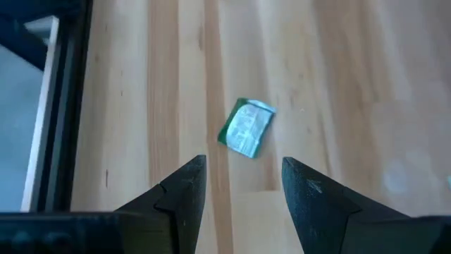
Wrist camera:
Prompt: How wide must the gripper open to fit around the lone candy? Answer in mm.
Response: 36

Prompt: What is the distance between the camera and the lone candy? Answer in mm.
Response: 209

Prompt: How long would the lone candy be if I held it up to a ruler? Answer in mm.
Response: 53

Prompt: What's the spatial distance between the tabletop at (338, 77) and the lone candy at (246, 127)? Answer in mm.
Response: 103

